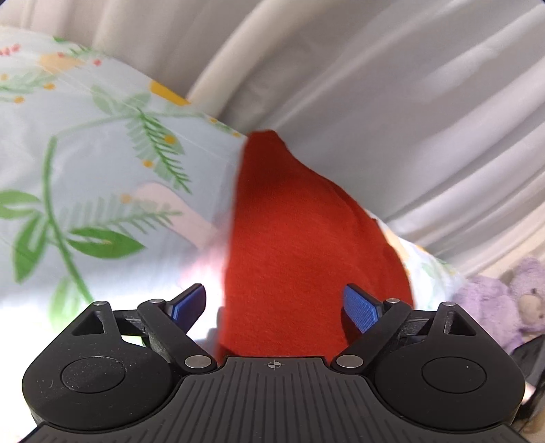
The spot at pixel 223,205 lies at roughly 0.244 metres from the camera.
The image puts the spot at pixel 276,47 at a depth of 0.280 metres.
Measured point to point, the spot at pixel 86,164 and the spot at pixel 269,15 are 0.242 metres apart.
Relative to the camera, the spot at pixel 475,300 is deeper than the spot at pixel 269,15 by 0.171 metres.
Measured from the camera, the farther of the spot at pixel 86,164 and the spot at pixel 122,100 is the spot at pixel 122,100.
